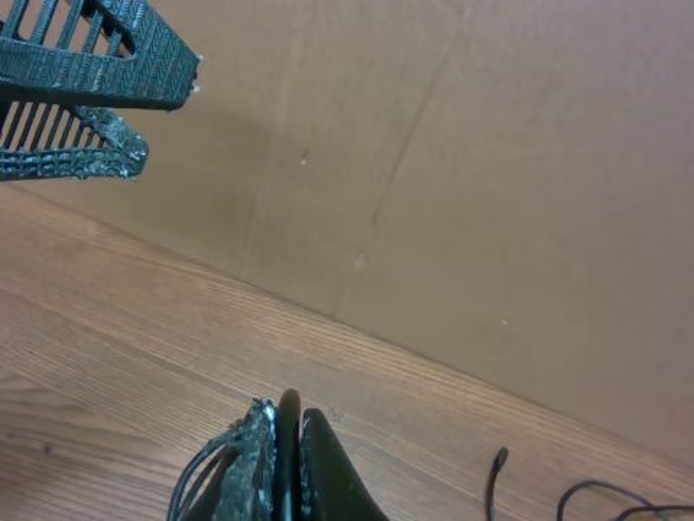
> Is the surface at (81, 349) set back farther from the camera than the surface at (249, 291)?
Nope.
> What distance separates the surface at (152, 197) from the surface at (113, 229)? In mm, please. Reply in plain English.
The surface at (152, 197) and the surface at (113, 229) are 112 mm apart.
> closer one? the surface at (446, 198) / the surface at (101, 232)
Reply in plain English.
Looking at the surface at (446, 198) and the surface at (101, 232), what sits nearer the lens is the surface at (446, 198).
> So how far is the surface at (101, 232) from the surface at (81, 349)? In mm, please. Reply in plain English.
The surface at (81, 349) lies at a distance from the surface at (101, 232) of about 211 mm.
> What is the depth value of the surface at (113, 229)? In mm, please. Reply in plain English.
The z-distance from the camera to the surface at (113, 229) is 682 mm.
